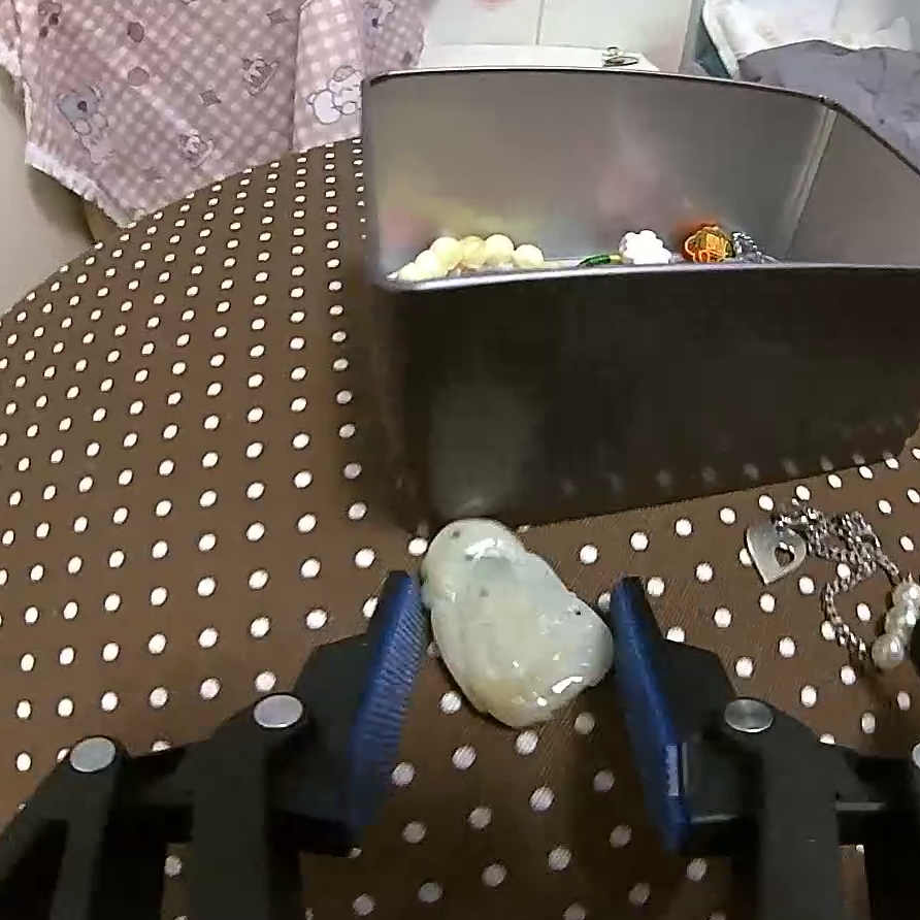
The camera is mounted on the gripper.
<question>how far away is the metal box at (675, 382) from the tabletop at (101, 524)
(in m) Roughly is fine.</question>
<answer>approx 0.13 m</answer>
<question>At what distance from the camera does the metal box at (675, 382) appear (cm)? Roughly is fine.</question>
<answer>Roughly 11 cm.</answer>
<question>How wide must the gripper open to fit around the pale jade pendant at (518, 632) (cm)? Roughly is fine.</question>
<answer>It's about 3 cm across.</answer>
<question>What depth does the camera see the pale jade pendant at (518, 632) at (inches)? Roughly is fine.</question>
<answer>The depth is 4 in.</answer>
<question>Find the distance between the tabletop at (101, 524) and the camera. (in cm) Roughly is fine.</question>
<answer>Approximately 13 cm.</answer>
